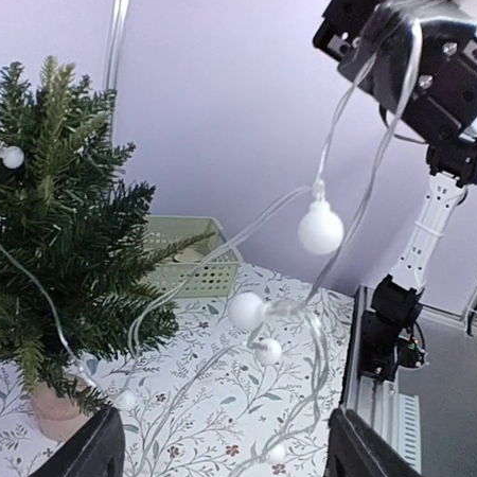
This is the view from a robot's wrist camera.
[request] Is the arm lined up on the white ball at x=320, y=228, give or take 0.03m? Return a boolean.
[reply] False
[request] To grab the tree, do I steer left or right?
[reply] Aligning the TCP with the tree requires a shift to the left.
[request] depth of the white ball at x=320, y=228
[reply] The distance from the camera to the white ball at x=320, y=228 is 0.115m.
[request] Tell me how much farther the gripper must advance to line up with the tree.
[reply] The remaining forward travel before the fingers are even with the tree is 0.183m.
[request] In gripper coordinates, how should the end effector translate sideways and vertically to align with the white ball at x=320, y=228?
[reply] The sideways and vertical offset from the gripper's axis to the white ball at x=320, y=228 is 0.031m right and 0.043m up.
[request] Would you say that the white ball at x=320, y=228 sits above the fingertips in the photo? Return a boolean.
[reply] True.
